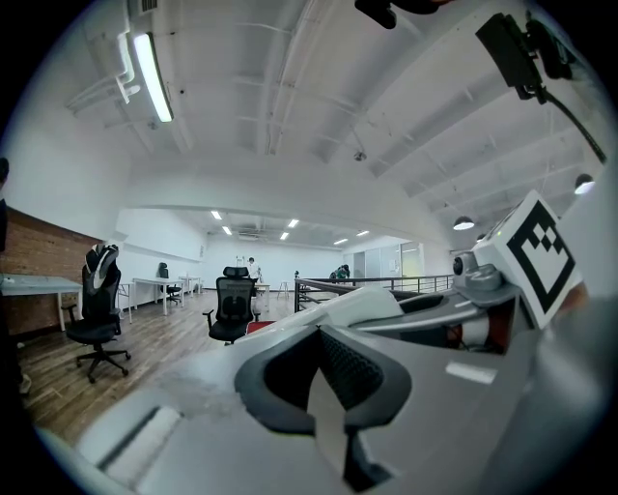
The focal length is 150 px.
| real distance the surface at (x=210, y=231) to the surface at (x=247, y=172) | 3.9 m |
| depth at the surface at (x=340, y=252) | 5.7 m |
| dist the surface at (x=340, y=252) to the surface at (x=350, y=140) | 4.1 m |
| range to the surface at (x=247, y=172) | 2.2 m |
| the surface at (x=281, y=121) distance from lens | 1.7 m |
